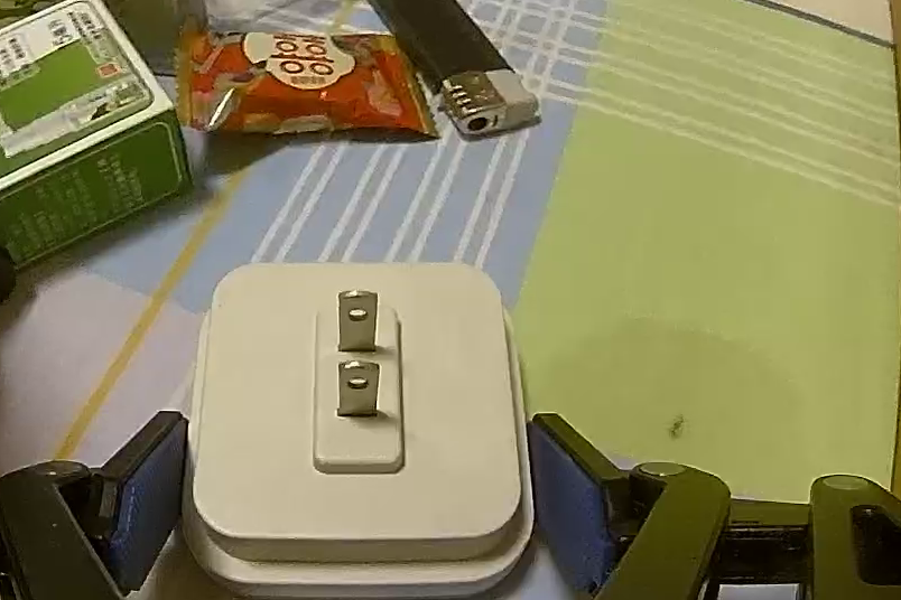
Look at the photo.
Relative position in the image: is the white-green box near 38,136 right or left of the white plug adapter?
=> left
is the white plug adapter too wide for a gripper opening of 7.9cm? Answer yes or no.
=> no
From where the camera sits, is the white plug adapter farther or closer than the white-green box near 38,136?
=> closer
The white-green box near 38,136 is the goal: which vertical direction on screen gets the white plug adapter there?
=> up
